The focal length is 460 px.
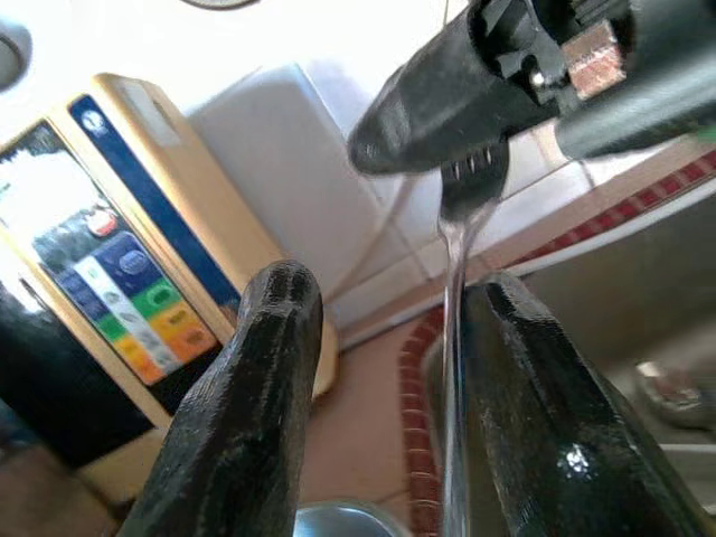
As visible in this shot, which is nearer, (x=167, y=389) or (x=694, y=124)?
(x=694, y=124)

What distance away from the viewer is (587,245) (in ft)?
1.255

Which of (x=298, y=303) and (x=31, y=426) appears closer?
(x=298, y=303)

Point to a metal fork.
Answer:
[450, 336]

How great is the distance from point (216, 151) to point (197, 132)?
2.6cm

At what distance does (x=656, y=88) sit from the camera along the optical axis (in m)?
0.077

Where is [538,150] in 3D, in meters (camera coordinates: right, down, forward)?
(0.180, -0.121, 0.455)

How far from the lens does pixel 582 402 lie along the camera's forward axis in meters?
0.062

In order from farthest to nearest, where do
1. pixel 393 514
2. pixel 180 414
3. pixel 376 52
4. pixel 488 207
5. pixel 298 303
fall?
pixel 376 52, pixel 393 514, pixel 488 207, pixel 298 303, pixel 180 414

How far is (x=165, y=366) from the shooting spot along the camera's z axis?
0.336 m

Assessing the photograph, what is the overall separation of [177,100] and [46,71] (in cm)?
13.2

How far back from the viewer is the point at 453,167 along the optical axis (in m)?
0.125

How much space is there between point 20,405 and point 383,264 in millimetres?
337

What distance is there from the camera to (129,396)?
1.127 feet

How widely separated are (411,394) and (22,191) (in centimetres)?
30.2

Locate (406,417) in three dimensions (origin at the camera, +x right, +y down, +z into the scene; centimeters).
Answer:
(3.1, 9.8, 30.2)

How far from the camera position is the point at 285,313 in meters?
0.080

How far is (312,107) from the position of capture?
455 mm
